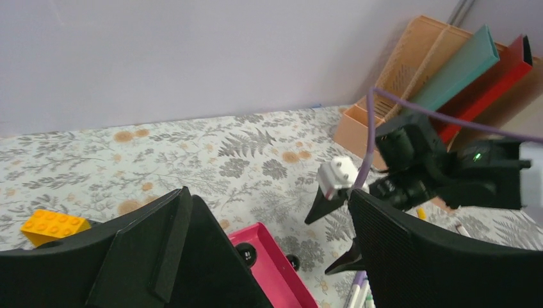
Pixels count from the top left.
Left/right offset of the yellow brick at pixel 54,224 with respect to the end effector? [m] left 0.276 metres
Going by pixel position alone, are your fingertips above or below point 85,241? above
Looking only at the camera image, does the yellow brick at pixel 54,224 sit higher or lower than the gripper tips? lower
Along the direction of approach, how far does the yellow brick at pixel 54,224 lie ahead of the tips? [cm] 7.5 centimetres
